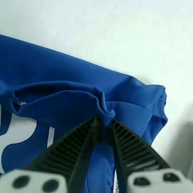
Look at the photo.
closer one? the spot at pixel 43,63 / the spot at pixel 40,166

the spot at pixel 40,166

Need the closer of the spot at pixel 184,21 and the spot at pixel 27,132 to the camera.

the spot at pixel 27,132

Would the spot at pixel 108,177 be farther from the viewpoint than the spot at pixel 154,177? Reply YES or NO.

YES

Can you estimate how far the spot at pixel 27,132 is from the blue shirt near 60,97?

approximately 4.2 centimeters

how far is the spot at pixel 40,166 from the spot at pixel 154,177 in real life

approximately 5.1 centimeters

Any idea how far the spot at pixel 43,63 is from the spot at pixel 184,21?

approximately 16.2 centimeters

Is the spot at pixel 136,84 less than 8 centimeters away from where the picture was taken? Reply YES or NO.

NO

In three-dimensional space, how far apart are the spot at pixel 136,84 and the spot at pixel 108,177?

approximately 8.5 centimeters

